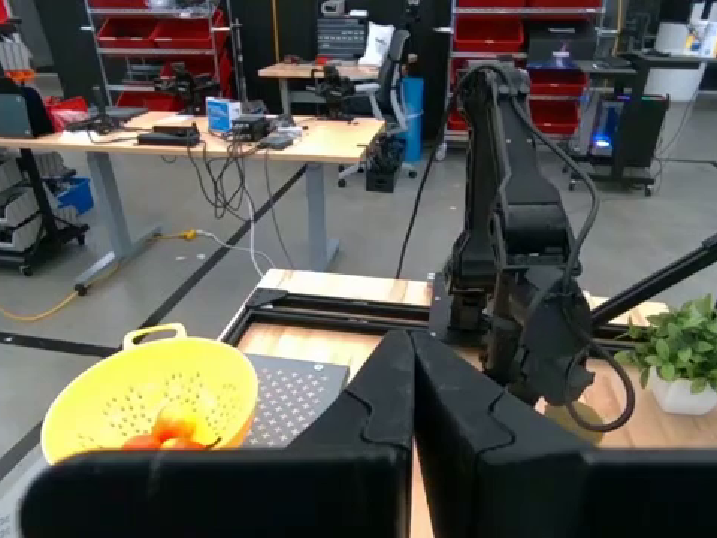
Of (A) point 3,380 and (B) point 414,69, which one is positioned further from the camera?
(B) point 414,69

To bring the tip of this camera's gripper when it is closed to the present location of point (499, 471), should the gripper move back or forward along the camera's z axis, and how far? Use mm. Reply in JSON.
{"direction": "back", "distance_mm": 55}

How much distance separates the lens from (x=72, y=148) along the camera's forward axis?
2134mm

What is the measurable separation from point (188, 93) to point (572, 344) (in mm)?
2501

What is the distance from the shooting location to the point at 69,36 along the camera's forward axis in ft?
15.153

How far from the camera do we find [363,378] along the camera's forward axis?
3.15 inches

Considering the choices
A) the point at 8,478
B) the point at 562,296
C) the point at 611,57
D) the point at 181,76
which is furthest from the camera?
the point at 611,57

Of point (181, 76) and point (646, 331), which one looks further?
point (181, 76)

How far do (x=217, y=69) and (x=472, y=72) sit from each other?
438.2cm

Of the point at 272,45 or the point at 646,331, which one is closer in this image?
the point at 646,331

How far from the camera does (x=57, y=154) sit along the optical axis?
2.830 m

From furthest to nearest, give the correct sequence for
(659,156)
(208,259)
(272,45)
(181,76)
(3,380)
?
1. (272,45)
2. (659,156)
3. (208,259)
4. (181,76)
5. (3,380)

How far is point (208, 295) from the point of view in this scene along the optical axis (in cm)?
249.6

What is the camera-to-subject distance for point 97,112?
2406 millimetres

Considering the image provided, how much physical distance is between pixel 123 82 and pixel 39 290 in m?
2.875

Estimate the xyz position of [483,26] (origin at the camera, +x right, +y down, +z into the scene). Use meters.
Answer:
(1.064, -2.069, 4.101)

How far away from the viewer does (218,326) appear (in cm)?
225.9

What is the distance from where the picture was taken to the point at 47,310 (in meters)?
2.374

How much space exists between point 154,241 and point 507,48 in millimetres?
3272

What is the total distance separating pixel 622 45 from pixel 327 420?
4.508 m

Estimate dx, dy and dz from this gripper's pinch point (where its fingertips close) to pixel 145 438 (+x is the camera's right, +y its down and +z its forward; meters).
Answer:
(-0.188, 0.120, 0.289)

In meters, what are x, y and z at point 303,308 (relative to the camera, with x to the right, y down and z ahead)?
(-0.095, 0.070, 0.852)

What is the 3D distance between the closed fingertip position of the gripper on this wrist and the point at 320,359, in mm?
648

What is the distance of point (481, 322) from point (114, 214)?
99.88 inches

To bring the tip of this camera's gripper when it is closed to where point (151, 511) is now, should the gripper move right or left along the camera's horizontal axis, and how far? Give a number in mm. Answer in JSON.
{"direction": "left", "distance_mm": 27}

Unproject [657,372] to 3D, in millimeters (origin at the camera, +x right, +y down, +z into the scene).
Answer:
(374, 130, 591)

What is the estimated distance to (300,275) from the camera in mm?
962
